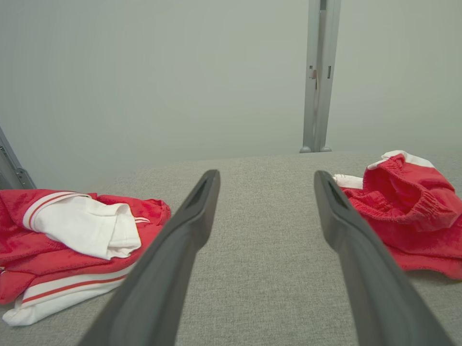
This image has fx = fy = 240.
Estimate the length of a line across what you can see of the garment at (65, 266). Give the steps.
Physical size ≈ 12.6 cm
Edges: (62, 309), (72, 192)
Size in pixels = √((72 - 62)² + (309 - 192)²) = 117 px
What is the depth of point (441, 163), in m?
0.424
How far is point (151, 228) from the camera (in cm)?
26.7
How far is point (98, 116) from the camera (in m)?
0.712
